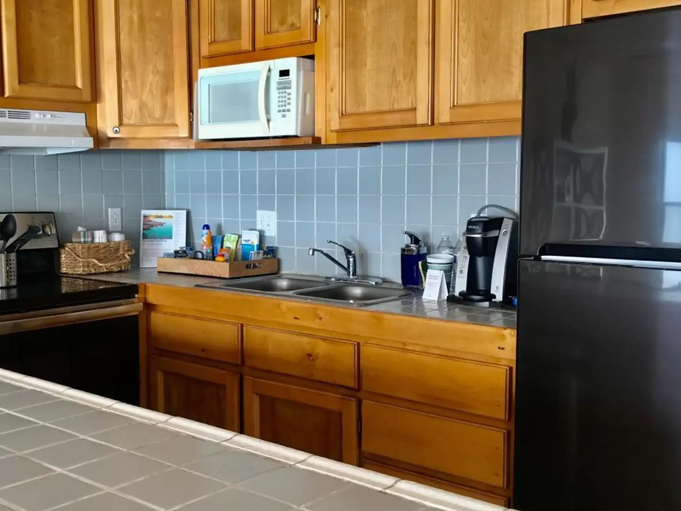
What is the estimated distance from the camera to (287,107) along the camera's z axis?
293 centimetres

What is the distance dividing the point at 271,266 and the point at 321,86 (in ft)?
2.90

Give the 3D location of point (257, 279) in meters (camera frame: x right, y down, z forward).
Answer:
(-0.35, 0.10, 3.33)

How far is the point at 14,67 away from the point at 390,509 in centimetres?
266

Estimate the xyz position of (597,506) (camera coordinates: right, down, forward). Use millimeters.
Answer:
(621, 610, 2011)

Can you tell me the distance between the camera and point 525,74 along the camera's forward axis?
6.85ft

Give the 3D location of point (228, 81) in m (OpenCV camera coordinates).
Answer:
(-0.44, -0.67, 3.11)

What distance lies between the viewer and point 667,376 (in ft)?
6.21

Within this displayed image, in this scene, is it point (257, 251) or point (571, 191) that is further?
point (257, 251)

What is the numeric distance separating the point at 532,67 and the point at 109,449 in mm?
1497

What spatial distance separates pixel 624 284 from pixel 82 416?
1.31 metres

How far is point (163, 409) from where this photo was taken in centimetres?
317

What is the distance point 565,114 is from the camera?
2.01m

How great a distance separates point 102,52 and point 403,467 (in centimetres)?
202

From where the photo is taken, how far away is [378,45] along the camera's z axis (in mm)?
2793

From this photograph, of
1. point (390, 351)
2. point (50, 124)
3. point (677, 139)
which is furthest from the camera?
point (50, 124)

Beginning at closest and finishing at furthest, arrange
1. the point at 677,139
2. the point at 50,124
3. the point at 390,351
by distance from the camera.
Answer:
the point at 677,139
the point at 390,351
the point at 50,124

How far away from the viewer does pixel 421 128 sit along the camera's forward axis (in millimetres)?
2716

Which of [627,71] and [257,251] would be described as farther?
[257,251]

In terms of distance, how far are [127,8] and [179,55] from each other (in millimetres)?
283

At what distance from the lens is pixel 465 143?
9.71 ft

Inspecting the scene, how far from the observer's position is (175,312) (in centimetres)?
308
